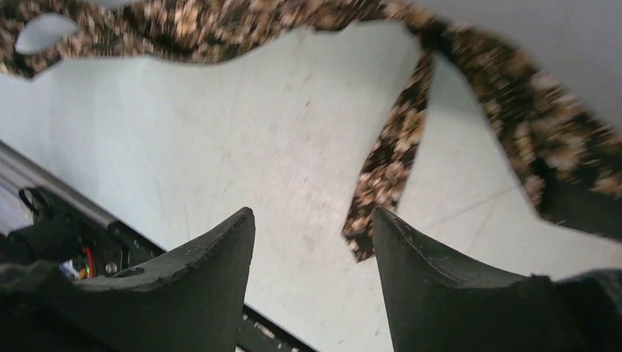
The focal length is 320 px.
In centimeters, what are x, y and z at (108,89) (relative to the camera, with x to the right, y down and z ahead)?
(-23.1, -9.8, 35.2)

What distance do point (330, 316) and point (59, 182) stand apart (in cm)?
42.6

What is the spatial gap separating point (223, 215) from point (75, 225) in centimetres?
24.6

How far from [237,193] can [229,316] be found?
0.206 m

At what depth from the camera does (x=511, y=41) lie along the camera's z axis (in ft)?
0.617

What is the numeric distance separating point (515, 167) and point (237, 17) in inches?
8.30

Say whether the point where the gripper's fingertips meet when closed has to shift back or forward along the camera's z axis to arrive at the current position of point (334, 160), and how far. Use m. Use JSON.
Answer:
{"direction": "forward", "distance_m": 0.105}

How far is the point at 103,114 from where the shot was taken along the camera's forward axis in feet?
1.199

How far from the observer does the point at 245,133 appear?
0.936ft

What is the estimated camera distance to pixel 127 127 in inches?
13.89

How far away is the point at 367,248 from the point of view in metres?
0.254

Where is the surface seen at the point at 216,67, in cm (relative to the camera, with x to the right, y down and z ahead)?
(-8.8, -9.8, 28.3)

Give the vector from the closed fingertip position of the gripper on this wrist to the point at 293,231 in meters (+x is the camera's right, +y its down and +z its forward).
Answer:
(-0.017, 0.032, 0.136)

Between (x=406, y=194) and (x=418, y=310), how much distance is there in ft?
0.522

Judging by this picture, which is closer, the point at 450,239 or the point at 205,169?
the point at 450,239

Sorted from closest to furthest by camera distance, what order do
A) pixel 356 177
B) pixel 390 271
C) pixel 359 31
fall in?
pixel 390 271 < pixel 359 31 < pixel 356 177

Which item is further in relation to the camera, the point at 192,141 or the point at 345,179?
the point at 192,141

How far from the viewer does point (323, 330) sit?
29.6 centimetres

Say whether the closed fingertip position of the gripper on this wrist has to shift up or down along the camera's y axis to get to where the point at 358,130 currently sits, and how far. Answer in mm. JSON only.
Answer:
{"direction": "up", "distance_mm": 53}

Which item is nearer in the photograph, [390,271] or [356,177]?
[390,271]

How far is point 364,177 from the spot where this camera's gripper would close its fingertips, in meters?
0.096

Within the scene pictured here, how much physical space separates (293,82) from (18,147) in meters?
0.473

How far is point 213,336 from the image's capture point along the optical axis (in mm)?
89

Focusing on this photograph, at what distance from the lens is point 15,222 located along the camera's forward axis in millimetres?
519

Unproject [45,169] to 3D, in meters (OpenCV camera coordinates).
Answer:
(-0.386, -0.011, 0.448)

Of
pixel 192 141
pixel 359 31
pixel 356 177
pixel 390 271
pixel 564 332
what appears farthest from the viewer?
pixel 192 141

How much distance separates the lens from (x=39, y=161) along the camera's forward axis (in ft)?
1.473
